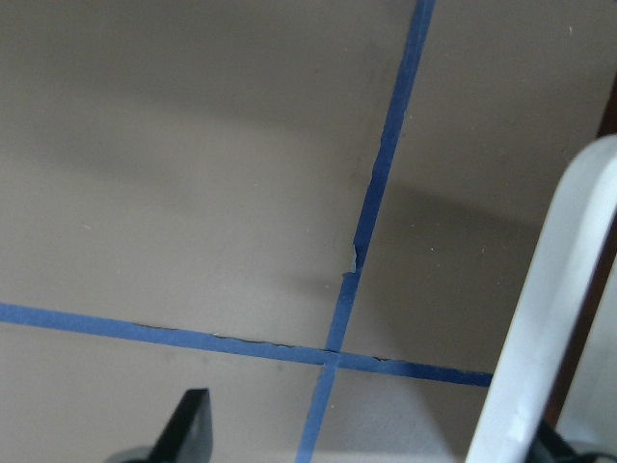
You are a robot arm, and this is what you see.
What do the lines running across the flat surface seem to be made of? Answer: Blue tape
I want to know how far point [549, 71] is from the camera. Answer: The distance between the lens and point [549, 71] is 26 centimetres.
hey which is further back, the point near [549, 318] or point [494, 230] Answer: Comparing point [494, 230] and the point near [549, 318], the more distant object is point [494, 230].
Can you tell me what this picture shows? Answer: A plain greyish-tan surface is crossed by blue lines, with a pale, smooth curved object at the right and dark gripper parts along the bottom edge.
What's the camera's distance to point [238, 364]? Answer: Point [238, 364] appears at a camera distance of 26 centimetres.
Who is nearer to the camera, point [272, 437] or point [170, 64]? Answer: Between point [272, 437] and point [170, 64], the lens is nearest to point [170, 64].
